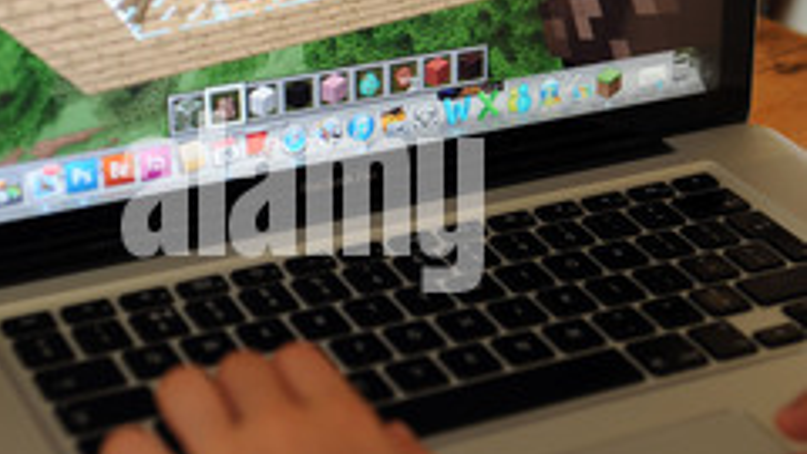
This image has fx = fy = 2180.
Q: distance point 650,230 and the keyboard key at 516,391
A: roughly 5.0 inches
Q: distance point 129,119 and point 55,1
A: roughly 2.2 inches
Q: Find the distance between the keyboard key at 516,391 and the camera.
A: roughly 29.0 inches
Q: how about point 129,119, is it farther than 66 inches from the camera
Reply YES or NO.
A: NO
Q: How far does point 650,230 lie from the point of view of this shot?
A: roughly 32.8 inches
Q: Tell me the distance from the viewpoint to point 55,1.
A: roughly 29.7 inches
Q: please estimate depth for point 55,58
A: roughly 30.0 inches
